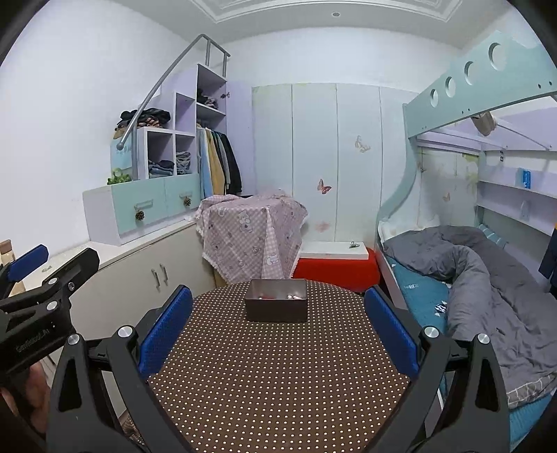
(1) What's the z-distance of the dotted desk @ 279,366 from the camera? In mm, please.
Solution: 337 millimeters.
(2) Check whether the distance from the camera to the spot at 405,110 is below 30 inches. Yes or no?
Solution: No.
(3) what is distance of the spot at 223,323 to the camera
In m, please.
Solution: 0.464 meters.
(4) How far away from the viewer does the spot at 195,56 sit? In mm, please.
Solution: 1300 millimeters.
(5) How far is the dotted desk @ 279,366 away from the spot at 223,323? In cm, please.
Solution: 18.4 centimeters.
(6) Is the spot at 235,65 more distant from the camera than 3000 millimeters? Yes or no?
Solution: No.
